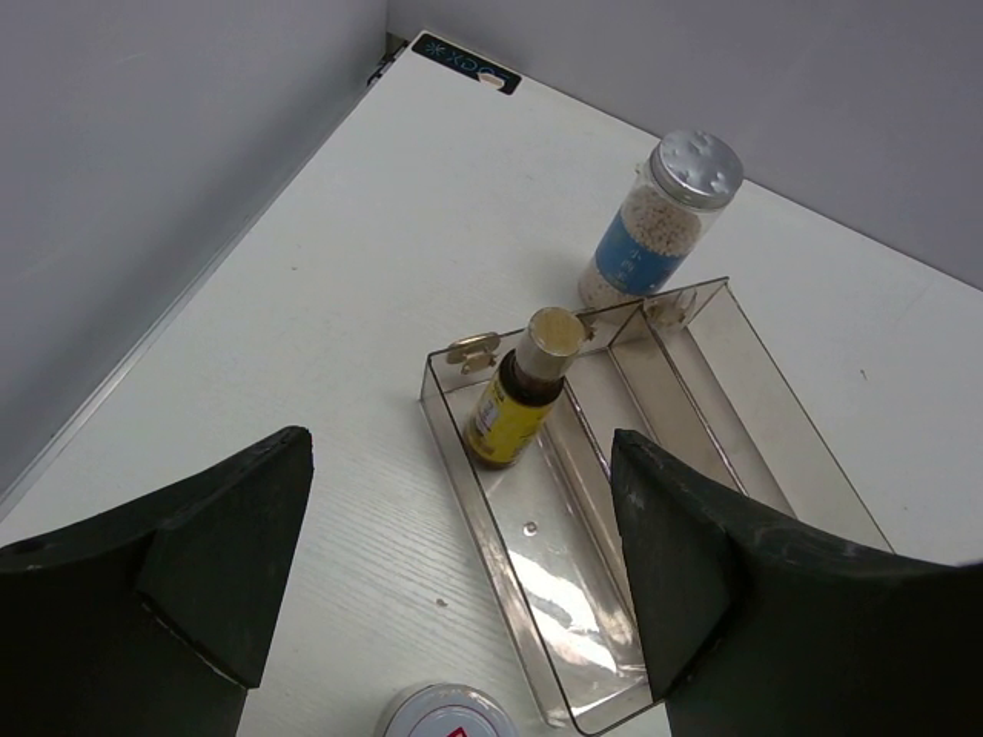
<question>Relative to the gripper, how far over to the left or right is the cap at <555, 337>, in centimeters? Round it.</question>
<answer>right 4</answer>
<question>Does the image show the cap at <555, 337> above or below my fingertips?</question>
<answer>above</answer>
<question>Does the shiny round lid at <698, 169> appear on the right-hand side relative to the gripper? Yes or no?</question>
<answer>yes</answer>
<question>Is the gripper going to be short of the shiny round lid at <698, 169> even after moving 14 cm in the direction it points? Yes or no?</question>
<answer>yes</answer>
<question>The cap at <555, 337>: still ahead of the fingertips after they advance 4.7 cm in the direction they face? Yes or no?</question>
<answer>yes</answer>
